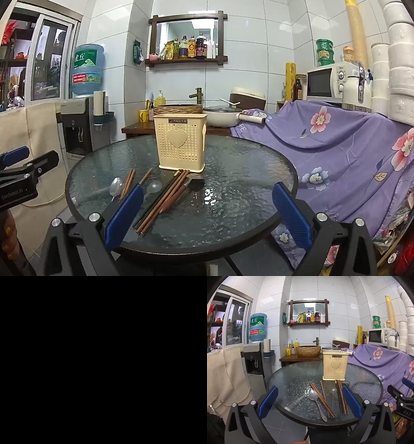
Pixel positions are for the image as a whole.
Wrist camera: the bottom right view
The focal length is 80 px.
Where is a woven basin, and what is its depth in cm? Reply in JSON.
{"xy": [308, 351], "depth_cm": 104.4}
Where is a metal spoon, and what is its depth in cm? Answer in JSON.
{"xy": [317, 402], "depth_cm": 27.1}
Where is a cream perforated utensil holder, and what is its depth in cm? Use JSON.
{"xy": [334, 366], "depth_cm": 41.6}
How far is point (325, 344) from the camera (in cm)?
144.0
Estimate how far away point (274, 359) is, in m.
1.111
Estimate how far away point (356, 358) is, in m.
0.900
